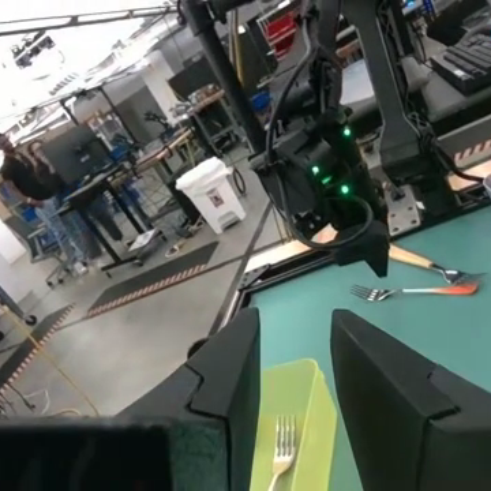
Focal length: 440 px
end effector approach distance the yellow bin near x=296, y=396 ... 31.0 cm
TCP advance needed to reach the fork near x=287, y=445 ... 27.6 cm
